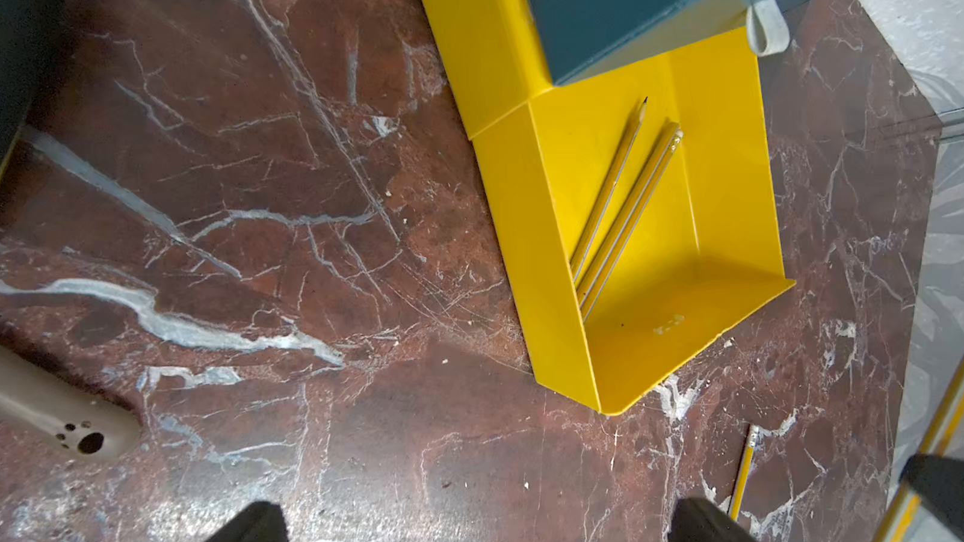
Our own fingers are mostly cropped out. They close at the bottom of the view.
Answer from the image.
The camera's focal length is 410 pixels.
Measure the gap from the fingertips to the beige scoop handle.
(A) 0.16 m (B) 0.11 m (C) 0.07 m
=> A
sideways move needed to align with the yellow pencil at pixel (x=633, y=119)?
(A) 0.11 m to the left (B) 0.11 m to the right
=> B
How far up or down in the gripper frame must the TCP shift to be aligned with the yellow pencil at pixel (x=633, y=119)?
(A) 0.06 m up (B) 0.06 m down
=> A
